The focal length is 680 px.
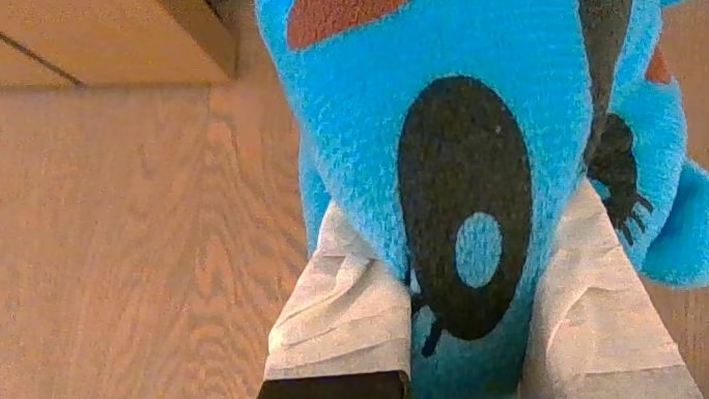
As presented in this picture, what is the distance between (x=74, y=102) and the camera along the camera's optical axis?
68.2 centimetres

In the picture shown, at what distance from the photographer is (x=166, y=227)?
0.651 metres

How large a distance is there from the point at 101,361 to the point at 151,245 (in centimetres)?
11.5

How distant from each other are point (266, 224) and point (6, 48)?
263 millimetres

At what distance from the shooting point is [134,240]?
65.3 centimetres

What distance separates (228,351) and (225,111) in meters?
0.228

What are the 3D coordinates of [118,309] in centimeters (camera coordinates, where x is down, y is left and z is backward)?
(10.2, 21.9, -64.5)

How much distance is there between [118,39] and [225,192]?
0.570ft

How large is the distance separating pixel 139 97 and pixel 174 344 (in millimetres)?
242

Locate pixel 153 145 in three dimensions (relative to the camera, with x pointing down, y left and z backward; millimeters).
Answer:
(-53, 194, -665)

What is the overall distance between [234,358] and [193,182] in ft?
0.555

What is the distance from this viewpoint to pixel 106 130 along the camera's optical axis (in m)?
0.673

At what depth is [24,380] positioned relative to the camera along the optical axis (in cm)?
64.5

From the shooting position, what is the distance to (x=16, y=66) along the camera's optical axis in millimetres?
608

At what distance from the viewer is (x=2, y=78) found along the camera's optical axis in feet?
2.106

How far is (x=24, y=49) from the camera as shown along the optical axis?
0.572 meters

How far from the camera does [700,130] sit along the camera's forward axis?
0.607 metres

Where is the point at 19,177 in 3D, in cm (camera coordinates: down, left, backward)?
(-2.2, 32.7, -67.6)
